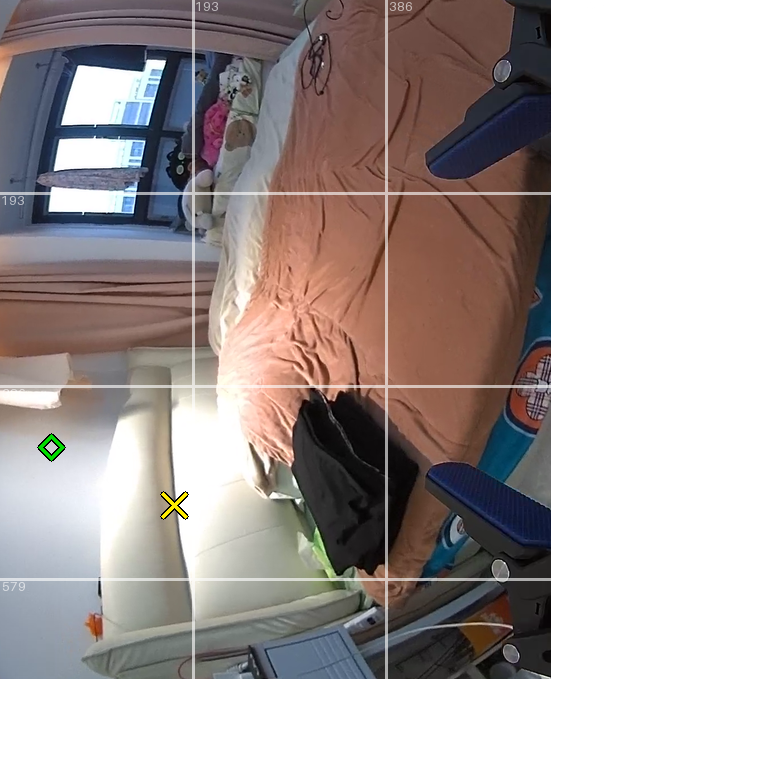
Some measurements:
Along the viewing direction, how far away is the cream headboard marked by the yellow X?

Around 0.979 m

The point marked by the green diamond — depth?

Around 1.199 m

